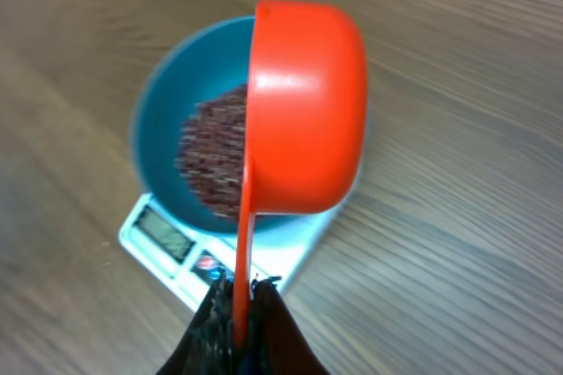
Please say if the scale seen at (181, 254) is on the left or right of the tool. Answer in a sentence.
To reach the scale seen at (181, 254), the hand has to go left.
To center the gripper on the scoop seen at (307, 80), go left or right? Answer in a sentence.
From the hand's current position, the scoop seen at (307, 80) is to the right.
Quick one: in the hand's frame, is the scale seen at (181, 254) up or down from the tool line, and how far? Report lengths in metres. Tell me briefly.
You'd move 0.147 metres down.
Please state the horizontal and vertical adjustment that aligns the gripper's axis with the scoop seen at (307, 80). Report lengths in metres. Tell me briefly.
Go 0.013 metres right and 0.049 metres up.
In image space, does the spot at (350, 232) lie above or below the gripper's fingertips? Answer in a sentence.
The spot at (350, 232) appears above the gripper's fingertips in the photo.
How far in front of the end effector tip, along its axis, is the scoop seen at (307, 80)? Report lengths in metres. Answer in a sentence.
Measured along the approach axis, the fingertips are short of the scoop seen at (307, 80) by 0.021 metres.
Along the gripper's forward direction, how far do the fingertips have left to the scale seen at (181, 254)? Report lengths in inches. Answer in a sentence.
In the pointing direction, the distance still to close between the jaws and the scale seen at (181, 254) is 7.9 inches.
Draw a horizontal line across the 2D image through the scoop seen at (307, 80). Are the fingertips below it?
Yes.
